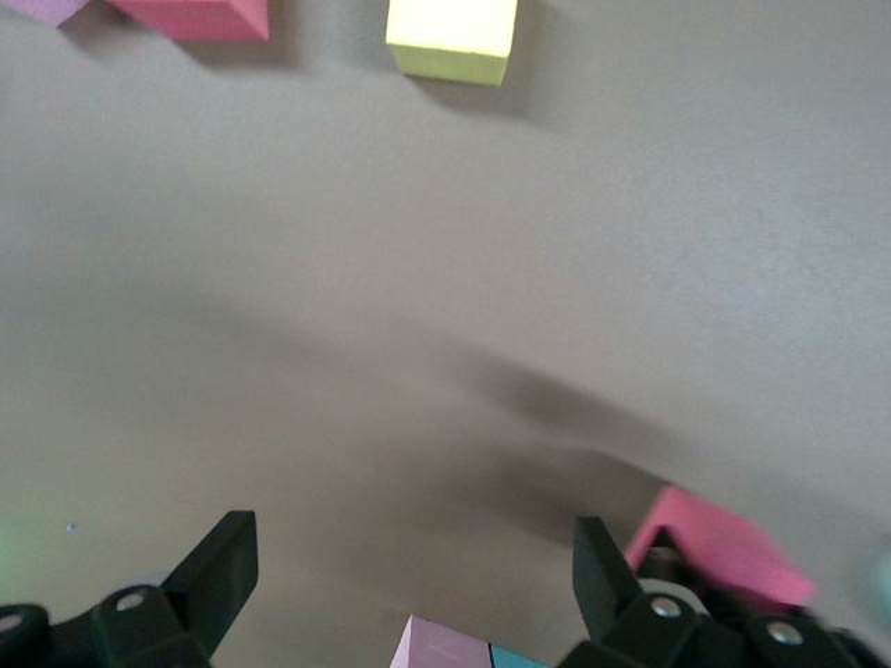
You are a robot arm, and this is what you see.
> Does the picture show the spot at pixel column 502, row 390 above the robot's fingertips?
yep
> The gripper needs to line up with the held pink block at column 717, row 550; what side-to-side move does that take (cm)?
12.3 cm right
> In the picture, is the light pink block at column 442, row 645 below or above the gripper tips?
below
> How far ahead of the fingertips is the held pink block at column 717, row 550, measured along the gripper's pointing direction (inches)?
2.3 in
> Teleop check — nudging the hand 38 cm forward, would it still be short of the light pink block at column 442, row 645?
nope
